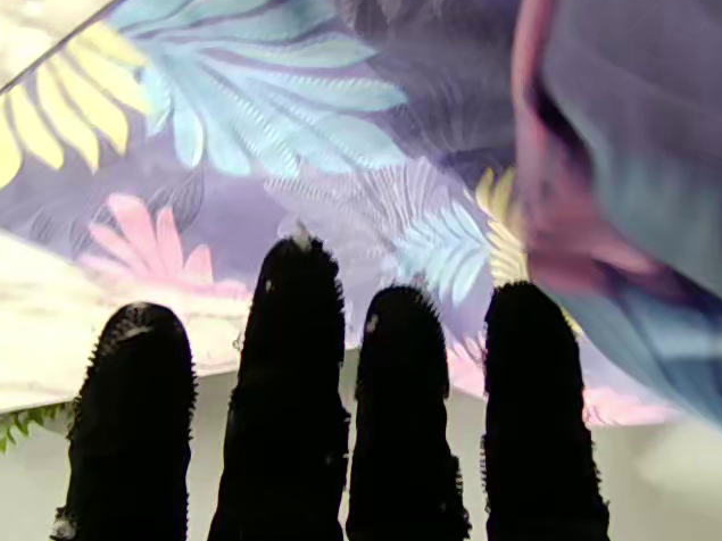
Operator: How far off is the spot at pixel (52, 224) from whoever took this picture?
A) 949mm
B) 251mm
C) 488mm
D) 1846mm
Robot: B) 251mm
Operator: Looking at this photo, what's the depth of the spot at pixel (621, 473)?
A) 614mm
B) 1297mm
Robot: A) 614mm
Operator: How much distance separates the camera from the spot at pixel (175, 117)?
A) 204mm
B) 107mm
C) 56mm
Robot: A) 204mm
Operator: I need to know: is the spot at pixel (705, 463) over 1400mm from the camera?
A) Yes
B) No
Robot: B) No
Operator: What is the distance between the camera and the spot at pixel (164, 7)?
A) 107mm
B) 164mm
C) 251mm
D) 70mm
Robot: B) 164mm
